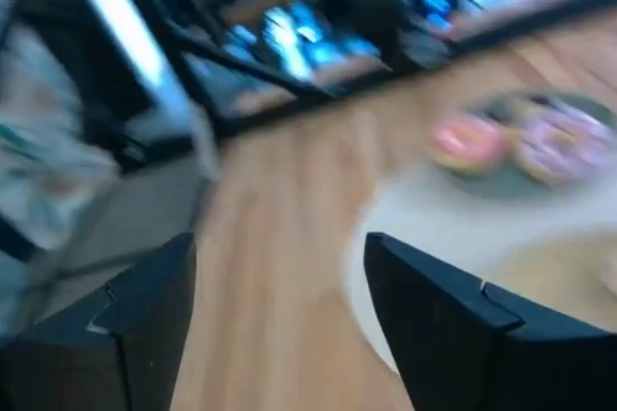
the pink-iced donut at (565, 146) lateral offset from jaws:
right 31.1 centimeters
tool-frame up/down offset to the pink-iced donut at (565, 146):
down 4.7 centimeters
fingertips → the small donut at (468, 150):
43.2 centimeters
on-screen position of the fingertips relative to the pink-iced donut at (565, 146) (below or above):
below
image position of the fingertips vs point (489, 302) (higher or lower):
higher
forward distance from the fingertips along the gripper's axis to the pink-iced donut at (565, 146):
30.2 centimeters
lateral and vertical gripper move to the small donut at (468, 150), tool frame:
right 24.1 centimeters, down 6.5 centimeters
